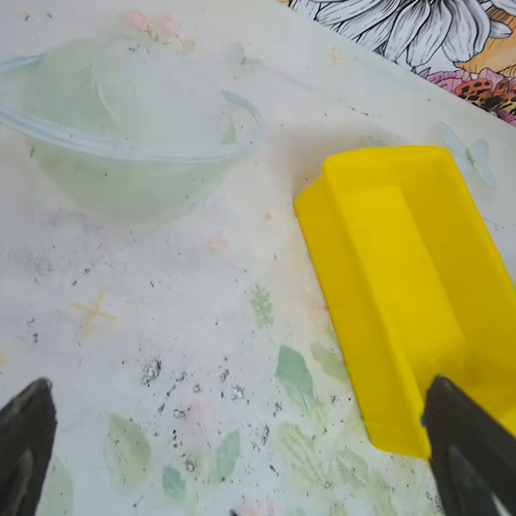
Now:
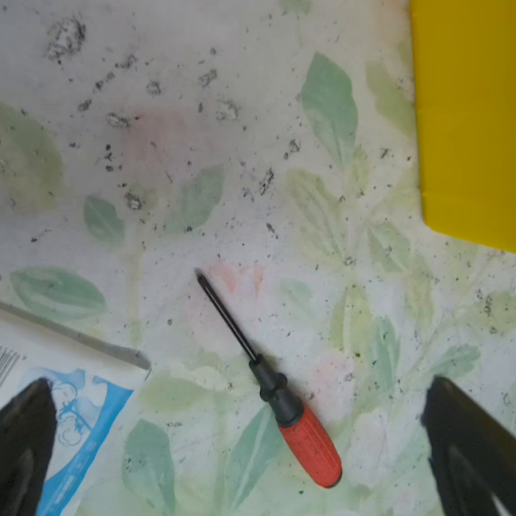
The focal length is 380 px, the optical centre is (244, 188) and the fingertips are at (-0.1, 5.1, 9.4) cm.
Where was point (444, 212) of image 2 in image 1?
[378, 434]
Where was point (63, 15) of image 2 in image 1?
[150, 359]
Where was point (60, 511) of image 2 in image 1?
out of view
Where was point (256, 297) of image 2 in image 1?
out of view
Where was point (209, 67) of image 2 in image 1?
[224, 368]
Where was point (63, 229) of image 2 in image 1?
[151, 494]
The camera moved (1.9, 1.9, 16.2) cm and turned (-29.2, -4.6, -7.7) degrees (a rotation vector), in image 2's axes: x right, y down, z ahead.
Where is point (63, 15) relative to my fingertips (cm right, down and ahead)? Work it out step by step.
Match in image 1: (150, 359)
Lens distortion: small, but non-square pixels can throw off triangulation
Estimated depth ≈ 14.6 cm
Right of the camera ≈ -7.0 cm
Down from the camera ≈ -6.2 cm
Offset = (right, down, depth) - fingertips = (-7.0, -6.2, 14.6) - (-0.1, 5.1, 9.4) = (-6.9, -11.3, 5.2) cm
Between the fingers? no
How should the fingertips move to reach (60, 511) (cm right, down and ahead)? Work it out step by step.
Match in image 1: out of view, so can't triangulate
Estimated depth ≈ 15.4 cm
Right of the camera ≈ -7.4 cm
Down from the camera ≈ 12.3 cm
Offset = (right, down, depth) - fingertips = (-7.4, 12.3, 15.4) - (-0.1, 5.1, 9.4) = (-7.3, 7.2, 6.0) cm
Between the fingers? no
